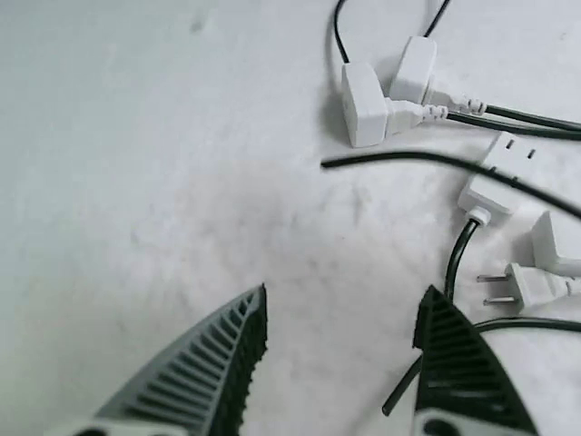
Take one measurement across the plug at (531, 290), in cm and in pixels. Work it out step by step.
True span ≈ 1.8 cm
Edges: (525, 267), (535, 305)
Span in pixels = √((535 − 525)² + (305 − 267)²) = 39 px
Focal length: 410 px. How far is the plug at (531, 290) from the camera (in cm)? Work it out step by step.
Depth = focal length × true span ÷ span in pixels = 410 × 1.8 ÷ 39 = 18.9 cm
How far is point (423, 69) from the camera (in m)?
0.250
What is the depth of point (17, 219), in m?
0.259
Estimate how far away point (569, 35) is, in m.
0.293
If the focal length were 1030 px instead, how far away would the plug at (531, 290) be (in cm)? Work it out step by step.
Depth = focal length × true span ÷ span in pixels = 1030 × 1.8 ÷ 39 = 47.5 cm
